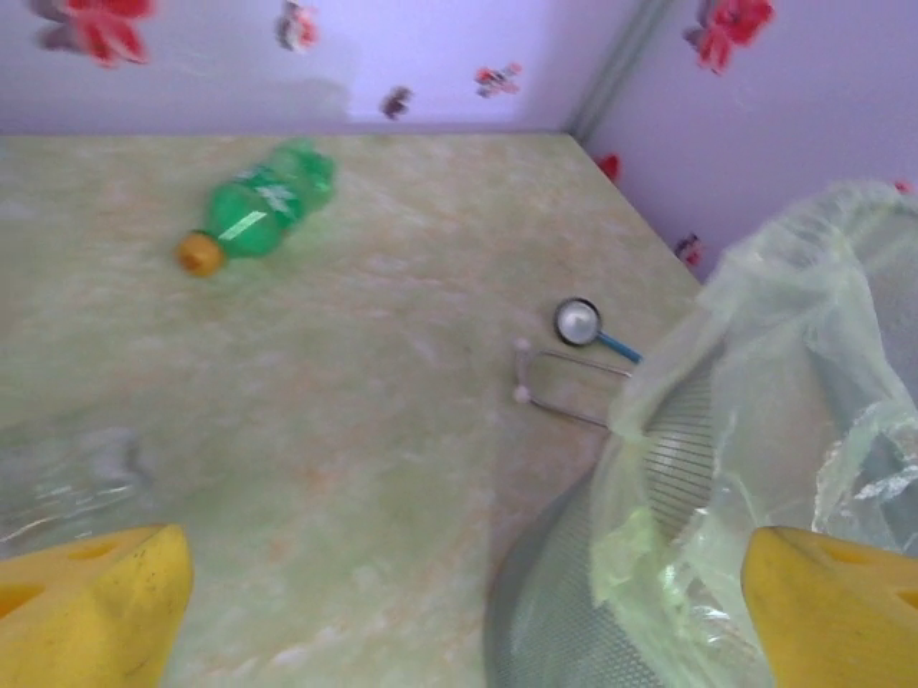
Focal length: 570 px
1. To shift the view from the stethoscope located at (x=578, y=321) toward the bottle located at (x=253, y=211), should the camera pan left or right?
Left.
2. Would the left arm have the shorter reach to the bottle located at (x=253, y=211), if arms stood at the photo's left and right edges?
Yes.
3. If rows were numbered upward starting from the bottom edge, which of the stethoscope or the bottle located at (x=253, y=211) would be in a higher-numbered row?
The bottle.
